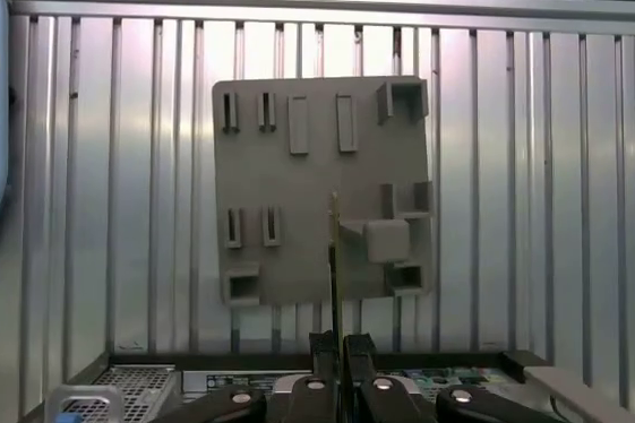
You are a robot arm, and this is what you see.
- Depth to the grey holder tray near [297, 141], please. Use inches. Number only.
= 16.8
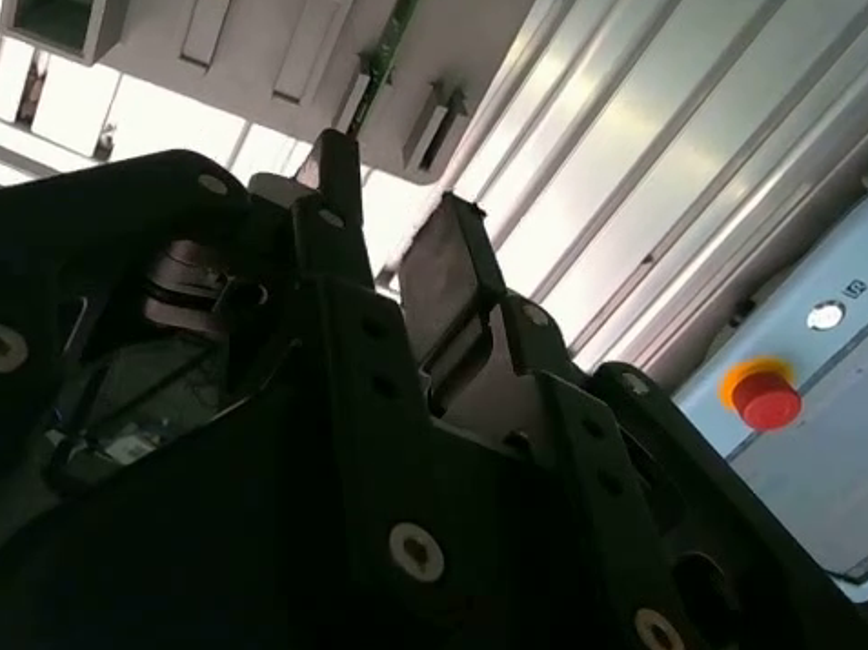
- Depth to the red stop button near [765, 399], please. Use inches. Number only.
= 13.8
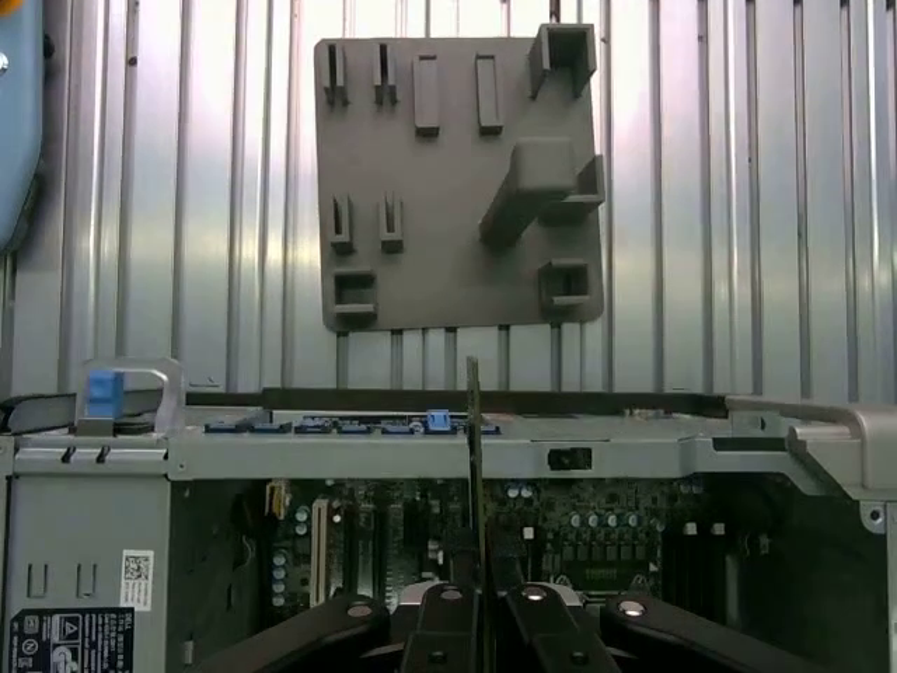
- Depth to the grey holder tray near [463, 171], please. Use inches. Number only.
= 16.1
